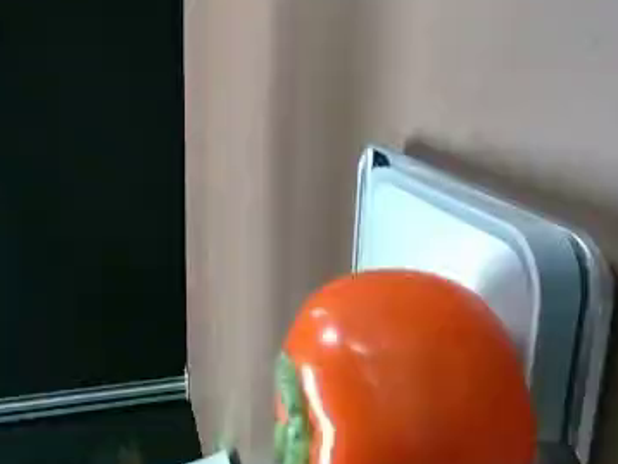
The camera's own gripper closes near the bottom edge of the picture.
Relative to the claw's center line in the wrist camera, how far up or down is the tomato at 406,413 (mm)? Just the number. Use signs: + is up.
5
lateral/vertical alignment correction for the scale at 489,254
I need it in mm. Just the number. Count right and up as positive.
(44, 34)
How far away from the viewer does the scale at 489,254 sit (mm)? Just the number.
217
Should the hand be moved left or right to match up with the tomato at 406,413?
right
